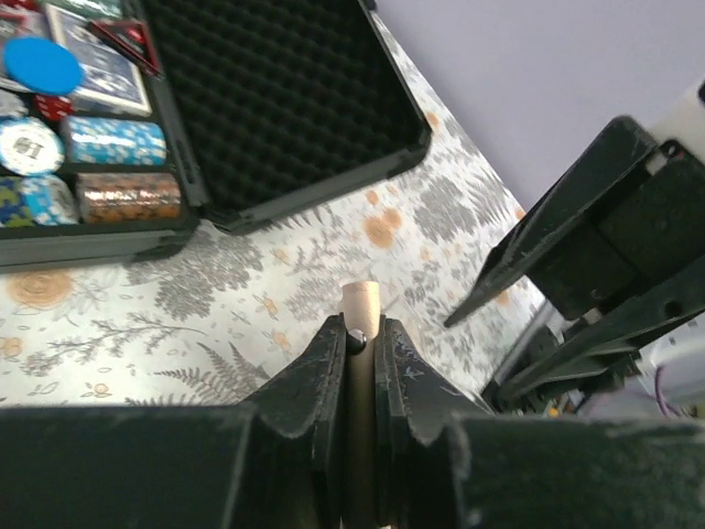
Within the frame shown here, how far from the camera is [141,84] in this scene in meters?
0.43

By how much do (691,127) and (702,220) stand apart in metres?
0.04

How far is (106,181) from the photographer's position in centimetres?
35.7

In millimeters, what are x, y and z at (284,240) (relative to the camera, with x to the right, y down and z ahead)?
(-72, -25, 513)

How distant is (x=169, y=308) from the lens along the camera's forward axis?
1.346ft

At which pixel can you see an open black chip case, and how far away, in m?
(34, 131), 0.344 m

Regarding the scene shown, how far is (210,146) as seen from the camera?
445mm

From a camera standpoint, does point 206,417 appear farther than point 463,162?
No

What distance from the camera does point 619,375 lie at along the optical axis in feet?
1.69

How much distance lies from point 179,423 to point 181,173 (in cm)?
41.6

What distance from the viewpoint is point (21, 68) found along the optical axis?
13.76 inches

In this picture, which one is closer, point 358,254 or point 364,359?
point 364,359

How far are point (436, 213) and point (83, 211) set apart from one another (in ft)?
1.56

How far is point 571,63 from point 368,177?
0.52 metres

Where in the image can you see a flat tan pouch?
(362, 297)

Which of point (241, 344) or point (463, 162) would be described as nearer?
point (241, 344)

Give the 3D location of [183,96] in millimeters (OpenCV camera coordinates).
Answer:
(-162, -161, 461)

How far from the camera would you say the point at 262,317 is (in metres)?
0.46

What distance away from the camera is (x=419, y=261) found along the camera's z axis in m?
0.63
